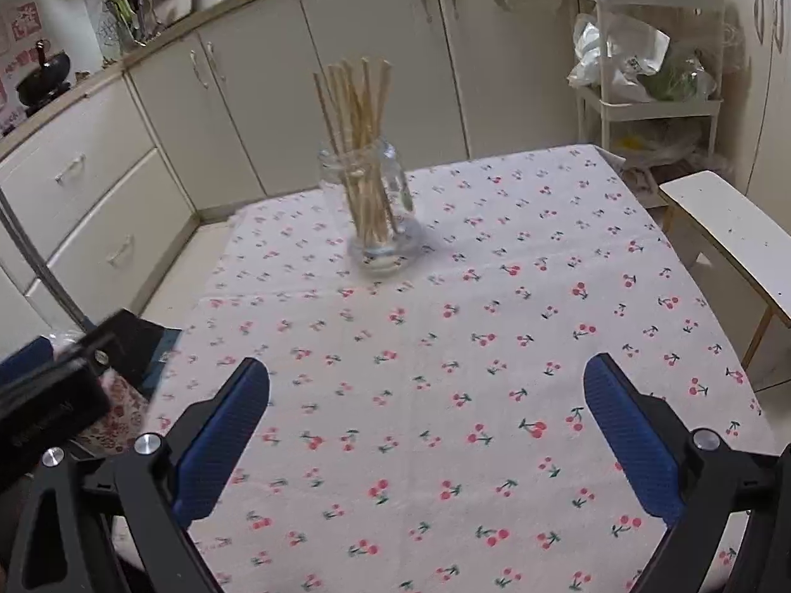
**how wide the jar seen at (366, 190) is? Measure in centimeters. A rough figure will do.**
8cm

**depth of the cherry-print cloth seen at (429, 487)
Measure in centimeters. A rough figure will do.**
22cm

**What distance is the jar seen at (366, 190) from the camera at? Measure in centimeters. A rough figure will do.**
36cm

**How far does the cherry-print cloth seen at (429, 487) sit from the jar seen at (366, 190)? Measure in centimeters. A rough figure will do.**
26cm

